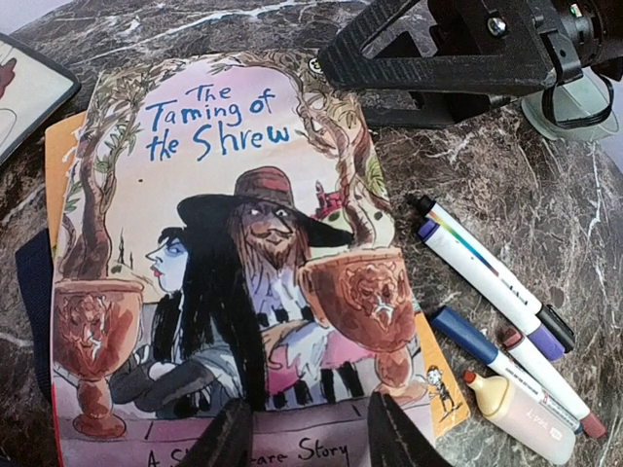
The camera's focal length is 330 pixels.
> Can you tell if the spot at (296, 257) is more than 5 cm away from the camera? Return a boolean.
true
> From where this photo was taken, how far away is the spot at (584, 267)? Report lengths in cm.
~19.8 cm
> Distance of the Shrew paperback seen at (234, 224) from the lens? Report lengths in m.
~0.116 m
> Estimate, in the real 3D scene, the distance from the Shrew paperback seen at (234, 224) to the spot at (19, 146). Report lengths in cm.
~13.4 cm
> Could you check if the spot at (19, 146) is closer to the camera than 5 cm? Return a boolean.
false
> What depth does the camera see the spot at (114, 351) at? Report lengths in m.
~0.094 m
